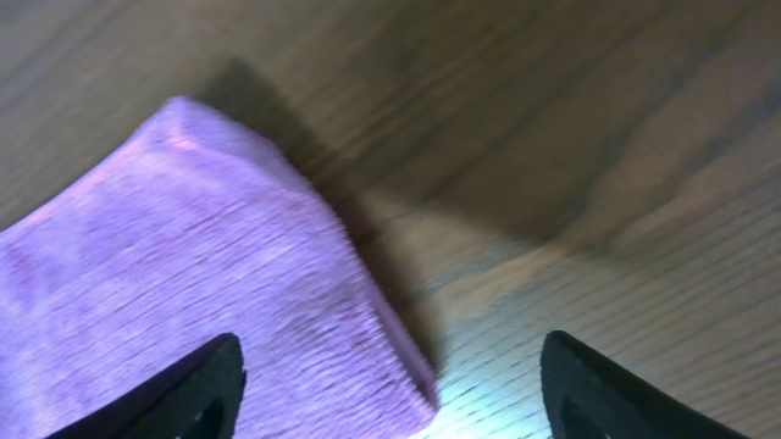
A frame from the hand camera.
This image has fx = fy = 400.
What is the depth gap between the gripper fingertips and the purple cloth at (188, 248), along the approach direction only?
(a) 8.1cm (b) 13.7cm
a
Should the hand be moved left or right to match up with the purple cloth?
(a) left (b) right
a
